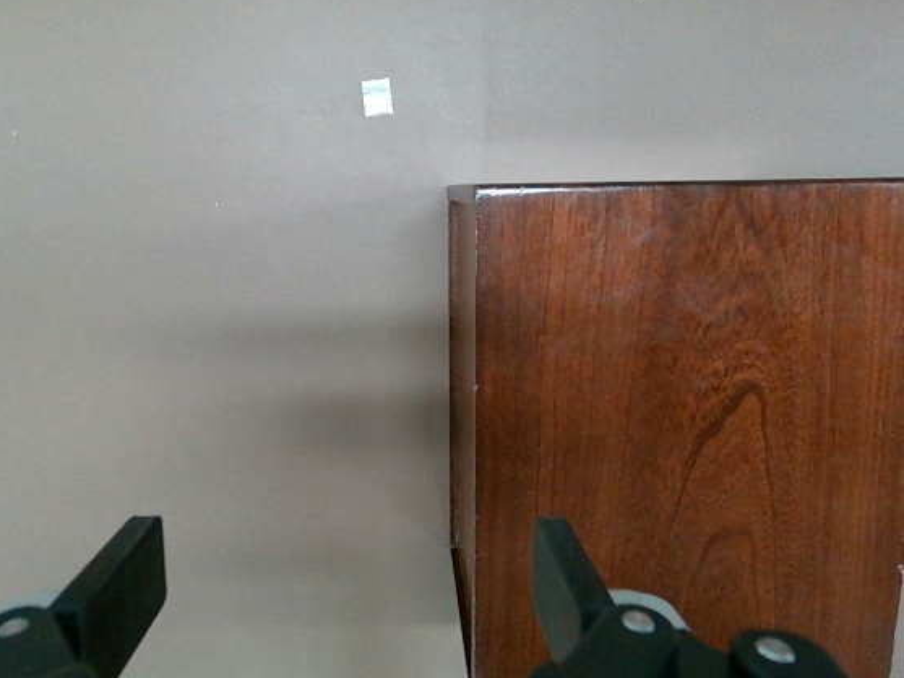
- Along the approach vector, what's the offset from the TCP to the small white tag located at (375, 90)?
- 15.0 inches
